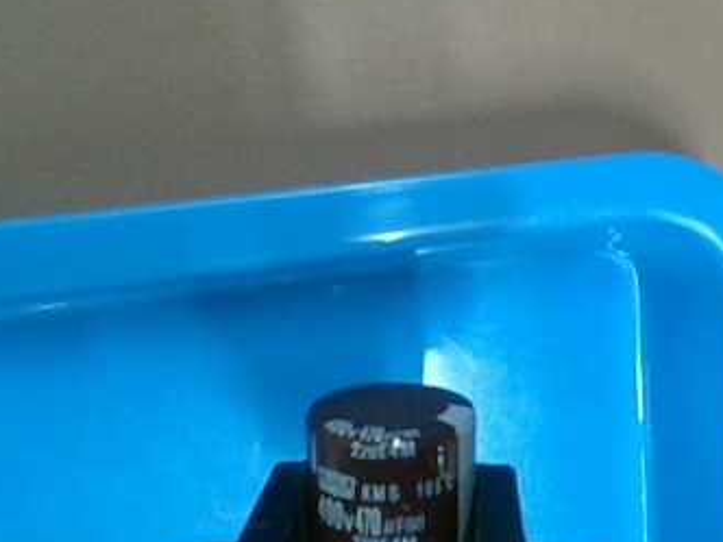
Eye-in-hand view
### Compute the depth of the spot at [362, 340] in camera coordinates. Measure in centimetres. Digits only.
19.7

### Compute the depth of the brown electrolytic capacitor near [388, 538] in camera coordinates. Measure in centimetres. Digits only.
13.6

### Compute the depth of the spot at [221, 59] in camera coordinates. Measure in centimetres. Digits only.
18.1

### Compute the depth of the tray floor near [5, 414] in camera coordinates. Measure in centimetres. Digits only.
19.2

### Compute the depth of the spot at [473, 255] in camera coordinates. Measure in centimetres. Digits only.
19.5

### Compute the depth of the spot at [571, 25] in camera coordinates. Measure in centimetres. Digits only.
18.7

